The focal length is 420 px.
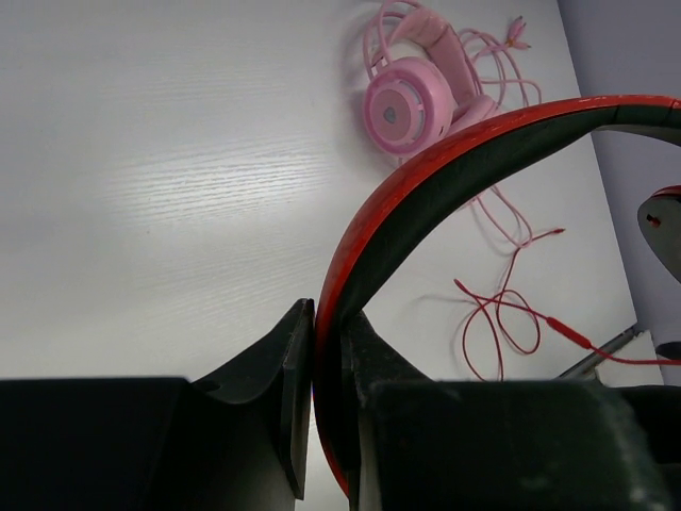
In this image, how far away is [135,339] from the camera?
13.75 inches

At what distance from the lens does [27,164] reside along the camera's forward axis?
32.4 cm

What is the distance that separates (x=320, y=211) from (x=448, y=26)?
0.983 ft

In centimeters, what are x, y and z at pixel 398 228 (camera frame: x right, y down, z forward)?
(1.4, -0.9, 10.9)

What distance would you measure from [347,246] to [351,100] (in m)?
0.420

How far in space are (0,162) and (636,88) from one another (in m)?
0.870

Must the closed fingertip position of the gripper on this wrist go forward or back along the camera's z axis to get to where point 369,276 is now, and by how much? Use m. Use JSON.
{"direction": "back", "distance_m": 0.037}

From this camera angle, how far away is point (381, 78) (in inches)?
17.57

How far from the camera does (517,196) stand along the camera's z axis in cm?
62.6

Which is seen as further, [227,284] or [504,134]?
[227,284]

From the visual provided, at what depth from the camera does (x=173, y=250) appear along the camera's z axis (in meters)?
0.372

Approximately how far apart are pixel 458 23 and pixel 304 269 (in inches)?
17.43

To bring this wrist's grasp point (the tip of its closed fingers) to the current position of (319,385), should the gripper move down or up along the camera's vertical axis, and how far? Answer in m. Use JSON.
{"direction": "down", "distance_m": 0.019}

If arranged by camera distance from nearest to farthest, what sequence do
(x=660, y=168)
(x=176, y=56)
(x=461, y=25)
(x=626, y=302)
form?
1. (x=176, y=56)
2. (x=461, y=25)
3. (x=660, y=168)
4. (x=626, y=302)

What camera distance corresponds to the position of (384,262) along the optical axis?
0.112 meters

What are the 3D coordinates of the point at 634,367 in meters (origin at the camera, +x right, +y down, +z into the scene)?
(0.519, 0.189, 0.734)

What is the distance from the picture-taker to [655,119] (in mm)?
110

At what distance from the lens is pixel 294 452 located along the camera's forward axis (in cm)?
7.6

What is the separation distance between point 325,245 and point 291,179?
3.09 inches

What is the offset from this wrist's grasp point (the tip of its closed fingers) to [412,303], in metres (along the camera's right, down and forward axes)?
(0.089, 0.035, 0.352)

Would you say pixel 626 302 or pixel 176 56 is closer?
pixel 176 56

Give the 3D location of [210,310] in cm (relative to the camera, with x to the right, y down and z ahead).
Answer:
(-12.3, 4.5, 38.3)

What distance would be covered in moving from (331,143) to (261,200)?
11.2 cm

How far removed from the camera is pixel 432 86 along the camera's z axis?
41.8 cm

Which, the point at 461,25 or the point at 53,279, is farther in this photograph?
the point at 461,25

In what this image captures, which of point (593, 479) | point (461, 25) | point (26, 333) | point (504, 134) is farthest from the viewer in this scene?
point (461, 25)

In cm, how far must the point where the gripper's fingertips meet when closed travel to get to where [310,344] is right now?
3.7
